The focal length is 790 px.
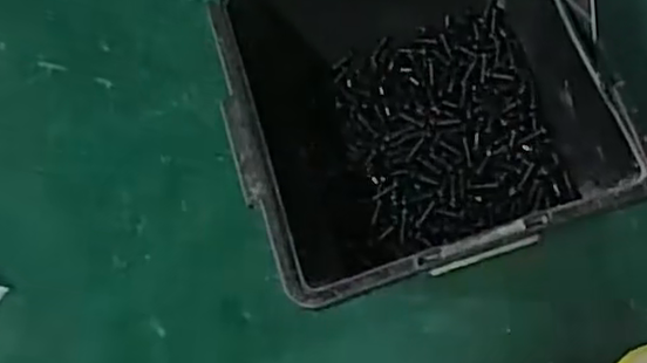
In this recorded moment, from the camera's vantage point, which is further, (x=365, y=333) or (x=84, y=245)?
(x=84, y=245)

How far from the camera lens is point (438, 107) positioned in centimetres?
30.2

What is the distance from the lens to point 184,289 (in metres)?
0.31

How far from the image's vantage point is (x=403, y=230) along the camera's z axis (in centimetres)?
29.0

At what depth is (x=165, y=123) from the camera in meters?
0.34

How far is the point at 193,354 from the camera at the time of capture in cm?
30.1

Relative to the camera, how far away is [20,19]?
36.2 centimetres

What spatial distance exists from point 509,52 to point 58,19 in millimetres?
194

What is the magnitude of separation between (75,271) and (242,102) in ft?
0.35

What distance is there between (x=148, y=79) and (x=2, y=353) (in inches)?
4.68

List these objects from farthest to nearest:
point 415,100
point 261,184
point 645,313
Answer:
point 415,100 → point 645,313 → point 261,184

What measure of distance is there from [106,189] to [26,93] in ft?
0.18

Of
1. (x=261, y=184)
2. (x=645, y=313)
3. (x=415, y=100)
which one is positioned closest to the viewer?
(x=261, y=184)

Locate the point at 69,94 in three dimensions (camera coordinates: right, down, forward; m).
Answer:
(-0.103, -0.036, 0.346)

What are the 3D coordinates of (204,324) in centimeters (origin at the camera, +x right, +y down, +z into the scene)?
(-4.3, 5.3, 30.3)

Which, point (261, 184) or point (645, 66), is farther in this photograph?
point (645, 66)

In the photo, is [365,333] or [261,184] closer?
[261,184]

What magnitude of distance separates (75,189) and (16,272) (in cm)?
3.8

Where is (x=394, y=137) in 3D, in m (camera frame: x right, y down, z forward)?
(0.027, -0.017, 0.301)

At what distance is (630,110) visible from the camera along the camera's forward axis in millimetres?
234

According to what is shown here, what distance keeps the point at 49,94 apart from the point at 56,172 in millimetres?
35

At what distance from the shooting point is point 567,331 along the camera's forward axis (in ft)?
0.91

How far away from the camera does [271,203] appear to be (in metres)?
0.24
